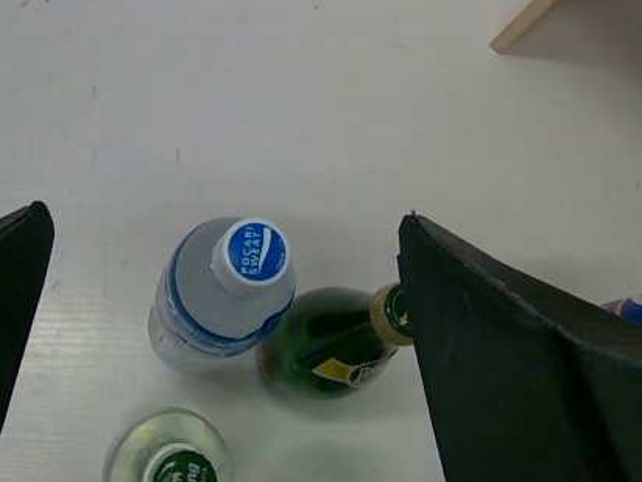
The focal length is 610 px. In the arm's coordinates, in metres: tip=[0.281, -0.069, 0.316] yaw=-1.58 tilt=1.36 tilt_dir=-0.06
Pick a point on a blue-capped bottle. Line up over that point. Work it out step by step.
Blue-capped bottle: at (226, 284)
Where the gripper would land: (133, 376)
Gap right in the picture ≈ 0.023 m
Gap up in the picture ≈ 0.015 m
Picture right, in the arm's axes = (cos(yaw), sin(yaw)) = (cos(-1.58), sin(-1.58)) = (-0.009, -1.000)
Picture up, in the arm's axes = (-sin(yaw), cos(yaw)) = (1.000, -0.009)
Move = gap right × picture right + gap up × picture up = 0.023 × (-0.009, -1.000) + 0.015 × (1.000, -0.009) = (0.015, -0.023) m
Goal = tip + move = (0.281, -0.069) + (0.015, -0.023) = (0.296, -0.092) m
Distance to move = √(0.015² + (-0.023)²) = 0.027 m
Lined up to begin with (within 0.02 m)? 0.027 ≥ 0.02, so no
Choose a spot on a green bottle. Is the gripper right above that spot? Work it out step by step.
Green bottle: at (337, 336)
Where the gripper would land: (133, 376)
Gap right in the picture ≈ 0.097 m
Gap up in the picture ≈ 0.010 m
Picture right, in the arm's axes = (cos(yaw), sin(yaw)) = (cos(-1.58), sin(-1.58)) = (-0.009, -1.000)
Picture up, in the arm's axes = (-sin(yaw), cos(yaw)) = (1.000, -0.009)
Move = gap right × picture right + gap up × picture up = 0.097 × (-0.009, -1.000) + 0.010 × (1.000, -0.009) = (0.009, -0.097) m
Goal = tip + move = (0.281, -0.069) + (0.009, -0.097) = (0.290, -0.166) m
Distance to move = √(0.009² + (-0.097)²) = 0.097 m
Lined up (within 0.02 m)? 0.097 ≥ 0.02, so no
